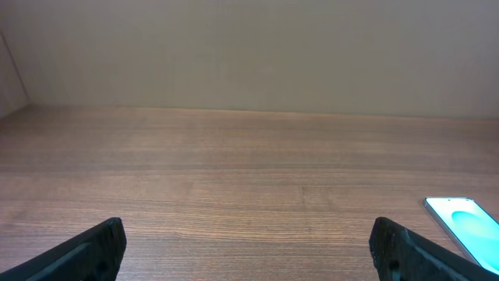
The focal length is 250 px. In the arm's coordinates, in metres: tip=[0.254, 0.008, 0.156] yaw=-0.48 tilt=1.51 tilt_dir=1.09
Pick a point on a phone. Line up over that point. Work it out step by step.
Phone: pixel (470, 225)
Going straight down, the gripper lands: below the image
Gap right in the image ~ 0.284 m
Gap up in the image ~ 0.157 m
Image right, in the arm's axes = (cos(yaw), sin(yaw)) = (cos(-0.48), sin(-0.48)) = (0.887, -0.462)
Image up, in the arm's axes = (-sin(yaw), cos(yaw)) = (0.462, 0.887)
Move = gap right * image right + gap up * image up = 0.284 * (0.887, -0.462) + 0.157 * (0.462, 0.887) = (0.324, 0.008) m
Target = tip + move = (0.254, 0.008) + (0.324, 0.008) = (0.578, 0.016) m
Distance to move = sqrt(0.324**2 + 0.008**2) = 0.324 m
Lined up already (within 0.02 m)? 0.324 >= 0.02, so no
